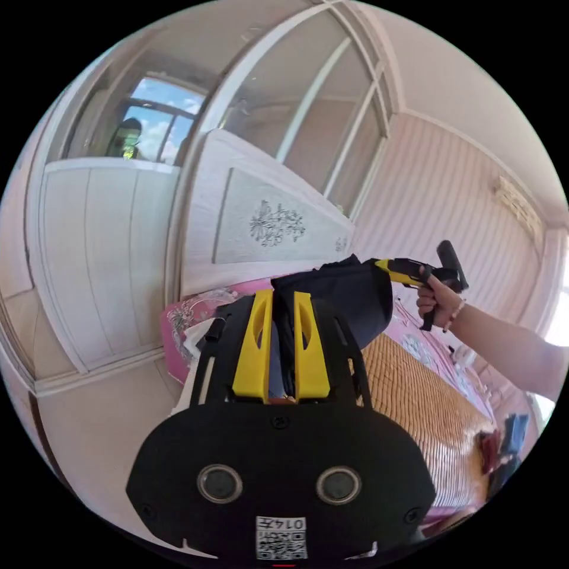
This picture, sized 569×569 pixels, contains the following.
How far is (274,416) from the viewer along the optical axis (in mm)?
47

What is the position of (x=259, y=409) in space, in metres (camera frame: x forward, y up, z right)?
(0.049, -0.042, -0.010)

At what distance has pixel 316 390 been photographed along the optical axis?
0.061 metres

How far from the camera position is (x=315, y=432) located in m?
0.042

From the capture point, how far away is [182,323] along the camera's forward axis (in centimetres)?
42.2

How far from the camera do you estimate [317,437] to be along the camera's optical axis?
1.60 inches

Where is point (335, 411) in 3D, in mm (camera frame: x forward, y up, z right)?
(48, -42, 17)

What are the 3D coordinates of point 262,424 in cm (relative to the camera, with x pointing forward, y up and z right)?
(4.5, -4.5, -0.8)

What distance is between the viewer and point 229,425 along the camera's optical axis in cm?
4.3

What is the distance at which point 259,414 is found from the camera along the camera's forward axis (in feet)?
0.157

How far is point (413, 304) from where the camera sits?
181.8 centimetres

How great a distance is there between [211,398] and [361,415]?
0.058 m

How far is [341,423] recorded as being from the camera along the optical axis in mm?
44
